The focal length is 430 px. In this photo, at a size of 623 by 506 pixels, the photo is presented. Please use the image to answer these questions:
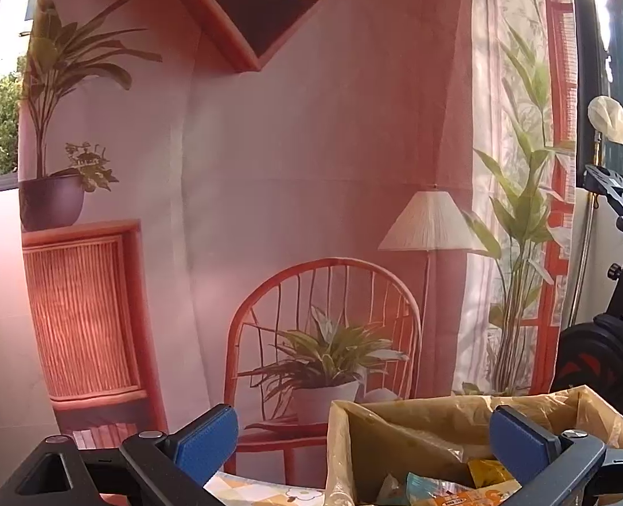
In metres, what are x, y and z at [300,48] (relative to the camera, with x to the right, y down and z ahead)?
(-0.027, -0.354, 0.681)

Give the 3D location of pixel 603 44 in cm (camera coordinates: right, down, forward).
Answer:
(122.4, -98.1, 139.9)

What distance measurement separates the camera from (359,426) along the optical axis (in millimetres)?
423

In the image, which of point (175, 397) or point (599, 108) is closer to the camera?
point (175, 397)

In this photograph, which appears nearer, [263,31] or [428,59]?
[263,31]

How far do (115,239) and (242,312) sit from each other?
0.814 ft

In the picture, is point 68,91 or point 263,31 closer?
point 68,91

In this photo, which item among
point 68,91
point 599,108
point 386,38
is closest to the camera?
point 68,91

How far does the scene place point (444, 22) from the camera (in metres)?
0.77

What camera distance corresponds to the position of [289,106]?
69.5 cm

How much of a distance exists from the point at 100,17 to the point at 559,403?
84.7 cm

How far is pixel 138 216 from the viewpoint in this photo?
62.9cm

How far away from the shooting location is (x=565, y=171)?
0.95 metres

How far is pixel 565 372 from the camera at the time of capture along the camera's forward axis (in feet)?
4.08

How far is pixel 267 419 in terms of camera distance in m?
0.77

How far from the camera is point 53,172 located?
570 millimetres

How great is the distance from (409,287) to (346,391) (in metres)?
0.24

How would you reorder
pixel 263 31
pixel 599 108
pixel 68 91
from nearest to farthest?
1. pixel 68 91
2. pixel 263 31
3. pixel 599 108

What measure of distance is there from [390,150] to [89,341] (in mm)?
621

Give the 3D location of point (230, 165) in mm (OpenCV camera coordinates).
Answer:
(-131, -143, 677)

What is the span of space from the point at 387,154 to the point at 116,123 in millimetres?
474

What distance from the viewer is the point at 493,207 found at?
0.88 metres

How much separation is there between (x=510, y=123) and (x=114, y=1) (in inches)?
32.84
